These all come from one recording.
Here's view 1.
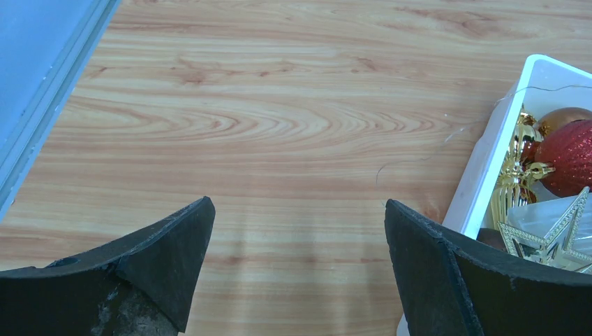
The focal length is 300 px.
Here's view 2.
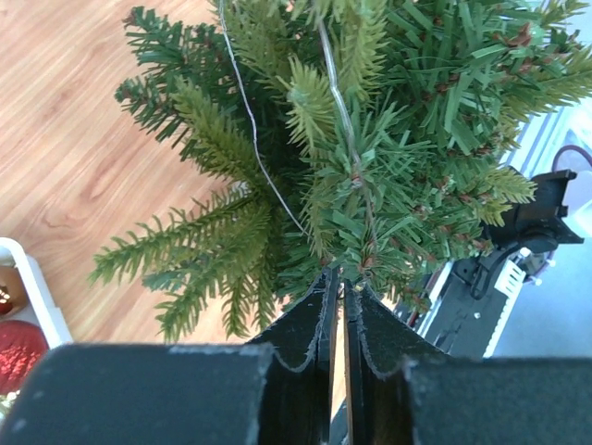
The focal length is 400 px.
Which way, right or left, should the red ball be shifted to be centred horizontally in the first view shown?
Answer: left
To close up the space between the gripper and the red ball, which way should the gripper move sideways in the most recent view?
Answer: left
